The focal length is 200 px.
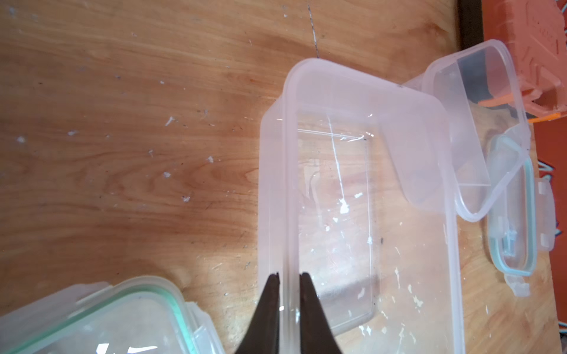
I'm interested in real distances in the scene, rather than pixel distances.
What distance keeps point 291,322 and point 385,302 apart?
0.15m

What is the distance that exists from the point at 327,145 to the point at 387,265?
0.416 ft

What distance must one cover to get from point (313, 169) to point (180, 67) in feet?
0.39

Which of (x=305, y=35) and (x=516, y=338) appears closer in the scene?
(x=305, y=35)

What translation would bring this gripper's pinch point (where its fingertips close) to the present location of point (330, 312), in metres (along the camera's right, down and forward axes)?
(0.037, 0.062, 0.073)

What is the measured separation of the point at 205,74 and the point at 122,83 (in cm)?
4.7

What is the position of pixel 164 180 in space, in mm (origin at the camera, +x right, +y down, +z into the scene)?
(-75, 5, 121)

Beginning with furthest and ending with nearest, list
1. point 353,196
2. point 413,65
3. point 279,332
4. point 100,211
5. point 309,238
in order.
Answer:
point 413,65, point 353,196, point 309,238, point 100,211, point 279,332

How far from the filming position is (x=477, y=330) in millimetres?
270

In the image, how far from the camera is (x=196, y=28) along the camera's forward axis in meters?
0.14

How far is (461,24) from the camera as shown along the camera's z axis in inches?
12.01

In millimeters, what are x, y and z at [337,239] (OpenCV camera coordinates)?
(45, 57, 175)

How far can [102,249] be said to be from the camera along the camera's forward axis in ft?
0.35

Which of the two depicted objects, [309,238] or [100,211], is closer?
[100,211]

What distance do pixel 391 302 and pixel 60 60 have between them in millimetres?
296

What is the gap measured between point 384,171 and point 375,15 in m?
0.17

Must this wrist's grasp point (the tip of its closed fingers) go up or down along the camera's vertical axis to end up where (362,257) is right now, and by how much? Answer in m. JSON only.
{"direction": "down", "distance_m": 0.025}

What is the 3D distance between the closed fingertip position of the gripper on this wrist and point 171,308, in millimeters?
77

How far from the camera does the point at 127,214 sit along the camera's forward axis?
0.11 metres

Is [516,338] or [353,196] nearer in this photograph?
[353,196]

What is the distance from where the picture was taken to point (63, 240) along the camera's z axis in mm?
100

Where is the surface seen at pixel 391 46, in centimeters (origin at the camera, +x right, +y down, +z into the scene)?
(12.2, -13.7, 23.1)

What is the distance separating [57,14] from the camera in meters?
0.10

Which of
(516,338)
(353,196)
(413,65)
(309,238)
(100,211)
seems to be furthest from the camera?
(516,338)

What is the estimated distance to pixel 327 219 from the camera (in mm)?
171

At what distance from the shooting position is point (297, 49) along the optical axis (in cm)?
17.2

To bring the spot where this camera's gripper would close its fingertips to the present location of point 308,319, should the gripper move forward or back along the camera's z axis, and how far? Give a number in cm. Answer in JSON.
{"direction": "back", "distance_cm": 2.9}
